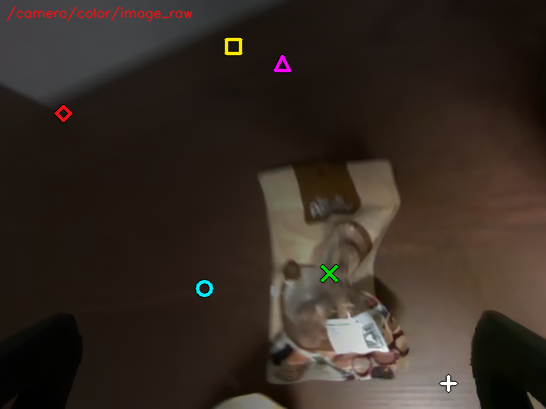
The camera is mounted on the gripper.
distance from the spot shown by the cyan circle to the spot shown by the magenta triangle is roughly 30.2 centimeters
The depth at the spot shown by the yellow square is 50.2 centimeters.
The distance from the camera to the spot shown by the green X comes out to 37.9 centimeters.
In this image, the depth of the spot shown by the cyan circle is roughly 45.5 centimeters.
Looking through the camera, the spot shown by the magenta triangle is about 47.4 centimeters away.
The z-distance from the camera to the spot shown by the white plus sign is 35.9 centimeters.
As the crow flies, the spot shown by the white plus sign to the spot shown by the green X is 15.2 centimeters.
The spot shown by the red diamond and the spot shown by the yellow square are 31.0 centimeters apart.
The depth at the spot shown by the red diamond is 58.6 centimeters.
